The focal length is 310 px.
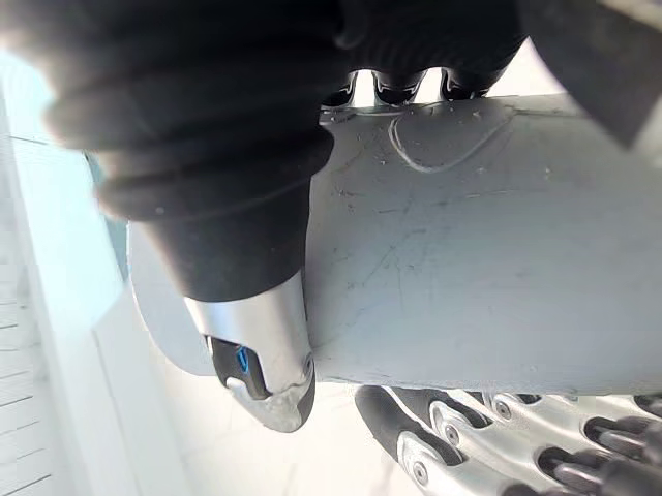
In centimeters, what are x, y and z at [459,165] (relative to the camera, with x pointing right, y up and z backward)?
(3.4, 2.4, -7.8)

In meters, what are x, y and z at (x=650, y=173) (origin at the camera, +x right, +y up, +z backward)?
(0.076, 0.020, -0.071)

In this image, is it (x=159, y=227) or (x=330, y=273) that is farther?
(x=330, y=273)

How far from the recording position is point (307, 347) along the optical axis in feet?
0.285

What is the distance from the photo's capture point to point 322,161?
63 millimetres

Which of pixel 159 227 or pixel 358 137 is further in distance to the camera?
pixel 358 137

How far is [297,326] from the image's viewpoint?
7.9 cm

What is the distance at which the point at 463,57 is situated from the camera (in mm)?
72

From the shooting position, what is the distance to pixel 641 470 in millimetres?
95

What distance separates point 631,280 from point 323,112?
8.8 centimetres

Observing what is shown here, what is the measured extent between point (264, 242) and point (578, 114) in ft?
0.271

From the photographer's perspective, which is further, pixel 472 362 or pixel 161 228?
pixel 472 362

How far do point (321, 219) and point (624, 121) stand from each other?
73 millimetres

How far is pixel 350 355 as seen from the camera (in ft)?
0.294

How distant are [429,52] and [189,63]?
0.053 meters

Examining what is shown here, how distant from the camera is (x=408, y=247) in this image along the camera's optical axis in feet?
0.266

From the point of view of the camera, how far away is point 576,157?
0.073m

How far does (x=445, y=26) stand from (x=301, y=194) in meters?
0.044

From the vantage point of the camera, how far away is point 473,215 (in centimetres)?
7.8

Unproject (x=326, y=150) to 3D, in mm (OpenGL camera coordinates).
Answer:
(1, 22, -63)

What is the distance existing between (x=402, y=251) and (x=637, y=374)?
7.1 centimetres
